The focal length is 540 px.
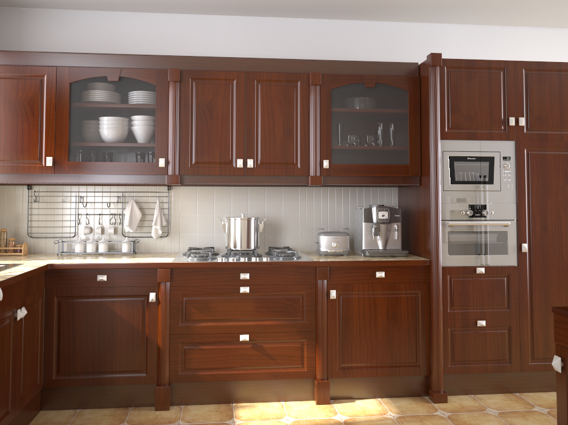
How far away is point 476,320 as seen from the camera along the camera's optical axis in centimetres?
328

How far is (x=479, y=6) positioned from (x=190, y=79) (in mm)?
1955

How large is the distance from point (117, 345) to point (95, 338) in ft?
0.41

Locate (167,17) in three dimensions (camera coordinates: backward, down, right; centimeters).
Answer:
(-360, -134, -80)

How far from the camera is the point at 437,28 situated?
3.82m

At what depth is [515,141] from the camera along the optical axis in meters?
3.30

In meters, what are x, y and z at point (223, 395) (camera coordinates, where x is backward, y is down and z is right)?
(-3.14, 1.04, -0.35)

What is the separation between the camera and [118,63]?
10.3 feet

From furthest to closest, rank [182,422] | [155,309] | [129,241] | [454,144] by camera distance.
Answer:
[129,241]
[454,144]
[155,309]
[182,422]

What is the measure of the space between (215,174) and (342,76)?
99cm

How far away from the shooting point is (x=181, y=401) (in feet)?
10.2

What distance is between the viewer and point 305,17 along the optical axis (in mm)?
3682

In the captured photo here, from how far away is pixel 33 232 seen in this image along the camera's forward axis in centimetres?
352

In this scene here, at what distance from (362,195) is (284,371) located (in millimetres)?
1323

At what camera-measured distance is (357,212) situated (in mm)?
3533

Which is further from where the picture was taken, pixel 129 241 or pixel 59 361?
pixel 129 241

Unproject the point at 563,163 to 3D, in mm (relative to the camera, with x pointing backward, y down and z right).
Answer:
(-3331, -302, 1723)

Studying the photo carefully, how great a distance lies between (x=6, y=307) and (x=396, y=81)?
2479 mm

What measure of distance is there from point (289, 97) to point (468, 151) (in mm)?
1135

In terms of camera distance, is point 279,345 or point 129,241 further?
point 129,241

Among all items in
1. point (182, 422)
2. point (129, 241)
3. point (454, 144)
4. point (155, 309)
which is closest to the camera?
point (182, 422)

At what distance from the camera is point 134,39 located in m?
3.57
